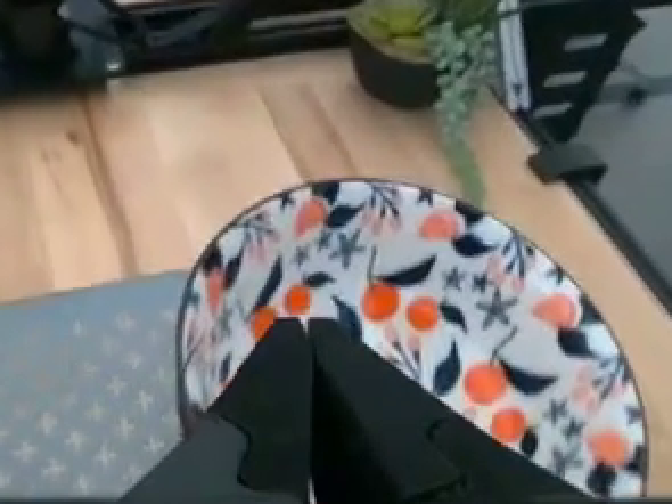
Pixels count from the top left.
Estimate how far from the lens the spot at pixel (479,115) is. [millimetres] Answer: Looks like 611 mm.
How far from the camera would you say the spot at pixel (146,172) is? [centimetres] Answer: 51.1 cm or so.
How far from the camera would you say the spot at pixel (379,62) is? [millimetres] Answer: Somewhere near 562 mm.
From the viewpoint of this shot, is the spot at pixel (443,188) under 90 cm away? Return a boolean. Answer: True
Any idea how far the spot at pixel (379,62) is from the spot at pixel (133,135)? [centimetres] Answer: Looks like 19.3 cm.
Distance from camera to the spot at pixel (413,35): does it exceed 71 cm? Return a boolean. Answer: False
